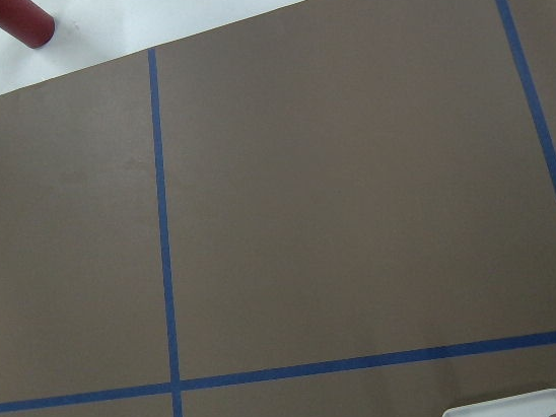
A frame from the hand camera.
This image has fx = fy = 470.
- the point at (198, 305) camera range: 50.2 cm
- distant one of the point at (447, 277), the point at (11, 28): The point at (11, 28)
- camera-to-point at (423, 351) distance: 42.9 cm
